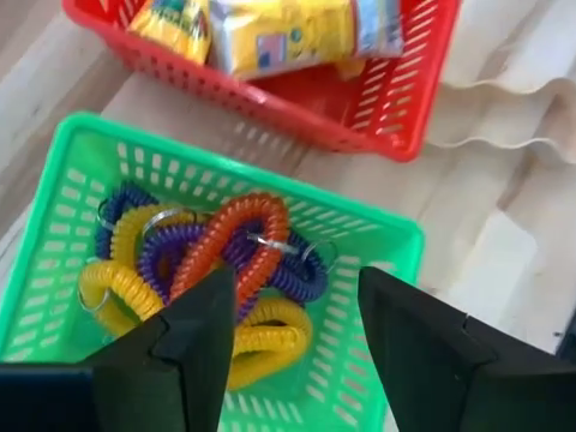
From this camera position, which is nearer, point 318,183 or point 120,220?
point 120,220

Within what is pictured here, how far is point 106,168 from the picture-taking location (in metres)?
0.167

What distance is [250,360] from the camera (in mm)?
184

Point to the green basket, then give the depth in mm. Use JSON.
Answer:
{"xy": [71, 228], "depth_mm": 153}

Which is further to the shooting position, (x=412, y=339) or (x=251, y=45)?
(x=251, y=45)

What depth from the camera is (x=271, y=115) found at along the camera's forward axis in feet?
0.590

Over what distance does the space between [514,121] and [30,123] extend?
0.287 m

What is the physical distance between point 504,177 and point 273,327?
7.42 inches

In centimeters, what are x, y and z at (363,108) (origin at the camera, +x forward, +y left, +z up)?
(21.7, -4.1, 5.9)

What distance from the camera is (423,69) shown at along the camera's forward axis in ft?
0.606

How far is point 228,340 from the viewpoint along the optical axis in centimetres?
9.1

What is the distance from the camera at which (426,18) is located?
0.640ft

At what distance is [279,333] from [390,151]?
9.2 cm

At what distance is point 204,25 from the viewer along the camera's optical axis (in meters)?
0.161

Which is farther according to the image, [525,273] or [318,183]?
[525,273]

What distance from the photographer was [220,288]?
88mm

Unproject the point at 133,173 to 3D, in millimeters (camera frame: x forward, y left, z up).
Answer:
(177, 72, 20)

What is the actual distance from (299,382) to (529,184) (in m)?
0.200
